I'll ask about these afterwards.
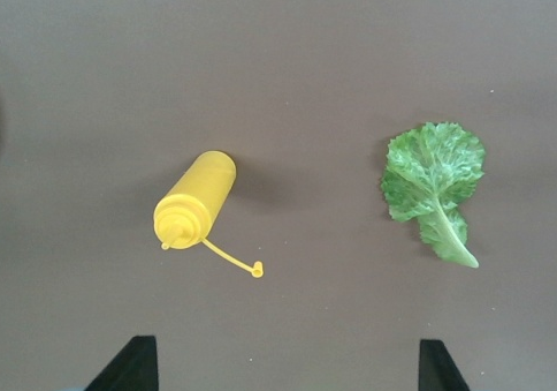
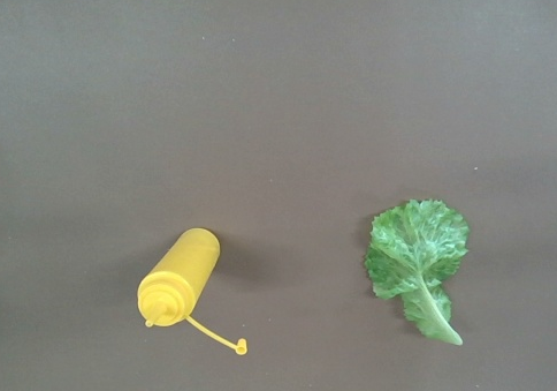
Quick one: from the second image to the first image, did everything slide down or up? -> up
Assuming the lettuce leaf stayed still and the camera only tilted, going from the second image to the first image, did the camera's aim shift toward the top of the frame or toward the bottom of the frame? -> toward the bottom of the frame
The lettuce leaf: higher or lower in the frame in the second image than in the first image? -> lower
